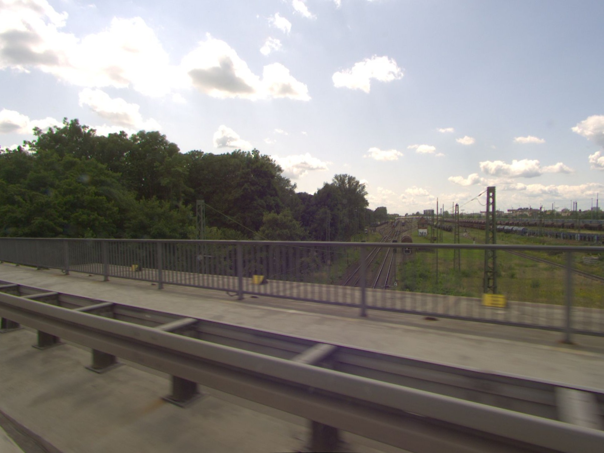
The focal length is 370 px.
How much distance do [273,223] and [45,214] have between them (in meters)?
24.0

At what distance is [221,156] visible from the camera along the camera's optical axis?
228ft

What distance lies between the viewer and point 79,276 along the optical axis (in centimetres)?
1007

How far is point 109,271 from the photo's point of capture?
9.17 m

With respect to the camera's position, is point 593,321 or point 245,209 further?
point 245,209

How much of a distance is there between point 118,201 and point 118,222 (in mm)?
3814

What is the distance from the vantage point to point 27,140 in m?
54.3

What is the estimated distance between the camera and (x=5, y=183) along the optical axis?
35.1 m

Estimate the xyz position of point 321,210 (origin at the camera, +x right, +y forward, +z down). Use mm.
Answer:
(3888, 74955, -3016)

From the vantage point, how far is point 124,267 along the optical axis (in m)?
8.77

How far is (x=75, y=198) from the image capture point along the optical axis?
37.0 meters

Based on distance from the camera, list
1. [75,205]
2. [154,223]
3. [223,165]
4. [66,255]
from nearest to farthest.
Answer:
[66,255], [75,205], [154,223], [223,165]

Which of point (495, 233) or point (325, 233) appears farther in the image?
point (325, 233)

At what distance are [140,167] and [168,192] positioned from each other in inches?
216

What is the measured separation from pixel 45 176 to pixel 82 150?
18.2 m

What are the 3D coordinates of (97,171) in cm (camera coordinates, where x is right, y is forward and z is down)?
(-2381, 4410, -616)

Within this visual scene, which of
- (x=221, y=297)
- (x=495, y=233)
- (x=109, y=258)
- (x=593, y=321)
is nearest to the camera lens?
(x=221, y=297)

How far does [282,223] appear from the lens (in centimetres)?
4878

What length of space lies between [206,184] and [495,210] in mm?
57478

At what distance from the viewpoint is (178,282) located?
8.28m

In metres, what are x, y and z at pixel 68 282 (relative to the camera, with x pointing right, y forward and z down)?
(-5.65, 9.15, 1.30)

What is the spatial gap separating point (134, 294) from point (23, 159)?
40.6 metres

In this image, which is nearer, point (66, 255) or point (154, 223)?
point (66, 255)
